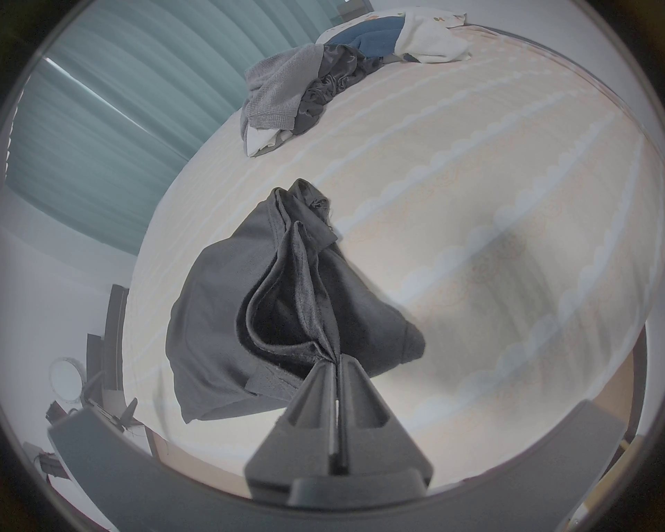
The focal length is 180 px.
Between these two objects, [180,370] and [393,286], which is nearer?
[393,286]

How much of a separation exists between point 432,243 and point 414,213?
1.14 inches

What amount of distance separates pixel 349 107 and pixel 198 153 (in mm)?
1117

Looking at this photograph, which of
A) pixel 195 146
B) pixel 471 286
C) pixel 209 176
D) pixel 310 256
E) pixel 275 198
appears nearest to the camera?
pixel 471 286

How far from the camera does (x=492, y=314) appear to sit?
0.085 metres

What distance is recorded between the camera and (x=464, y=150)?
0.124 m

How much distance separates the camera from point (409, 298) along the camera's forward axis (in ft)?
0.370

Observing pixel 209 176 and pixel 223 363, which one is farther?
pixel 209 176

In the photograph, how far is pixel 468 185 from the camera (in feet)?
0.377

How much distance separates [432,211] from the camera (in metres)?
0.123

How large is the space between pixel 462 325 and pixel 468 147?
158 millimetres

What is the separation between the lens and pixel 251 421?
0.131m

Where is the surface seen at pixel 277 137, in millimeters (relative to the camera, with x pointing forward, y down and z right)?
(255, -216, -92)

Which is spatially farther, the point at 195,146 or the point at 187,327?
the point at 195,146

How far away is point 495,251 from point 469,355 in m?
0.070

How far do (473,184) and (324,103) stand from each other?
0.300 m

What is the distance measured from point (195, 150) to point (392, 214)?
177.5cm

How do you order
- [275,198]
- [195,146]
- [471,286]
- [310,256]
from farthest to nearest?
[195,146]
[275,198]
[310,256]
[471,286]

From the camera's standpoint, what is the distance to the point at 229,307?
0.527 feet

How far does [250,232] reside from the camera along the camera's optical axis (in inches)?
6.87

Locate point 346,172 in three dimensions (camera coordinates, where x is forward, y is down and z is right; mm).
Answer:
(176, -98, 15)

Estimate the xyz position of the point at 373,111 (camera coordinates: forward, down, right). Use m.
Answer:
(0.196, -0.212, 0.058)

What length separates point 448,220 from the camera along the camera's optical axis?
0.380ft
